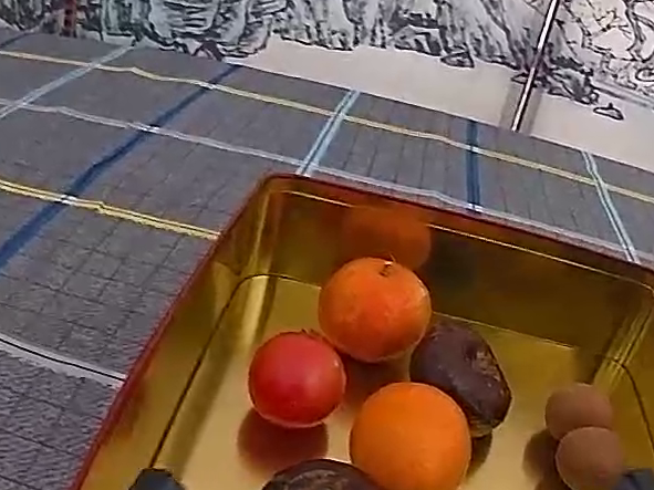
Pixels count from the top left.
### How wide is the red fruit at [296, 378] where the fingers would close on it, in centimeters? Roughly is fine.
About 3 cm

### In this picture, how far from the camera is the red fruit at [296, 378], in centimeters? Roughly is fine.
About 20 cm

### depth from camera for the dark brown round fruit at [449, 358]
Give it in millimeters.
About 223 mm

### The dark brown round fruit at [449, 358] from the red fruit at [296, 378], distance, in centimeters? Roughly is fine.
About 5 cm

